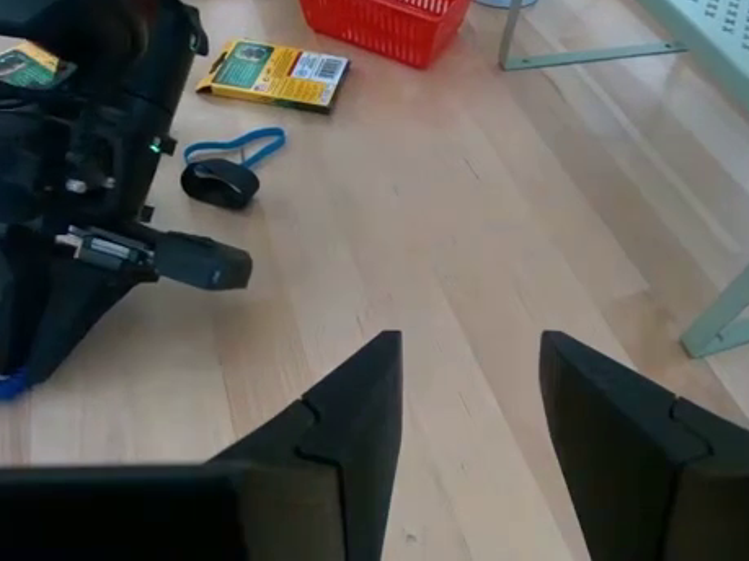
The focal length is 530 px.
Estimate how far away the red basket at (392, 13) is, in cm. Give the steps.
Physical size: about 14.2 cm
Edges: (307, 21), (460, 21)
Size in pixels = 460 - 307 = 153 px
Distance from the camera = focal length * physical size / size in pixels = 530 * 14.2 / 153 = 49.2 cm
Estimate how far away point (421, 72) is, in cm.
48.2
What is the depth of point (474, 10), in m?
0.556
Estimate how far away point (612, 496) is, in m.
0.075
